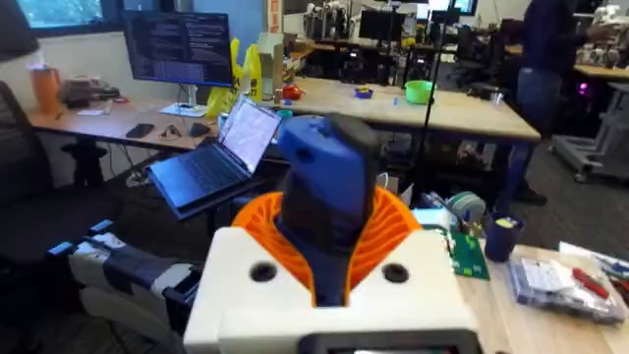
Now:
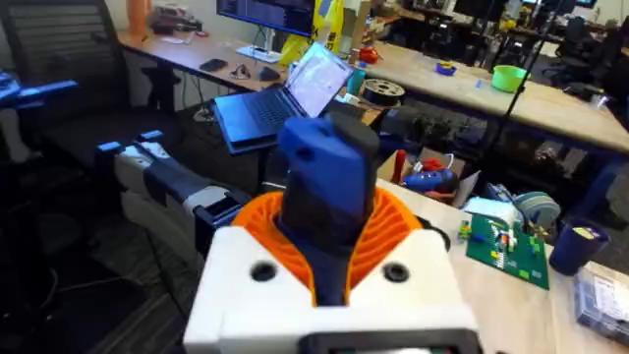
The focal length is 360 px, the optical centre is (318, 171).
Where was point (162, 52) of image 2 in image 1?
[81, 127]
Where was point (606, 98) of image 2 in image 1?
[502, 95]
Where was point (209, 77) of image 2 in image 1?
[139, 144]
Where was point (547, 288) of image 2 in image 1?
[488, 278]
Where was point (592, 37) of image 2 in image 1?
[479, 41]
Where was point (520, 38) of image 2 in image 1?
[421, 55]
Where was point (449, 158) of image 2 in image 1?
[384, 178]
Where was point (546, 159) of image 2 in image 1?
[468, 156]
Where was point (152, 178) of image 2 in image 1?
[113, 270]
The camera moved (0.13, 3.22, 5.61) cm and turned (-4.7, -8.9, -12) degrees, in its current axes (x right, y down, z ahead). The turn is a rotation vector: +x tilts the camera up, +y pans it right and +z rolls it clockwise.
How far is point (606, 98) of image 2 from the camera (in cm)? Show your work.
Match in image 1: (502, 95)
Lens distortion: small
Corrected for the turn = (502, 95) rotated by (4.7, 8.9, 12) degrees = (600, 106)
Disparity in y = 106 − 98 = 8 px, too small to triangulate
Depth ≈ 229.5 cm
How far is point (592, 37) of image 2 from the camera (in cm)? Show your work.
Match in image 1: (479, 41)
Lens distortion: small
Corrected for the turn = (479, 41) rotated by (4.7, 8.9, 12) degrees = (589, 40)
Disparity in x = 589 − 592 = -3 px, too small to triangulate
Depth ≈ 619.2 cm
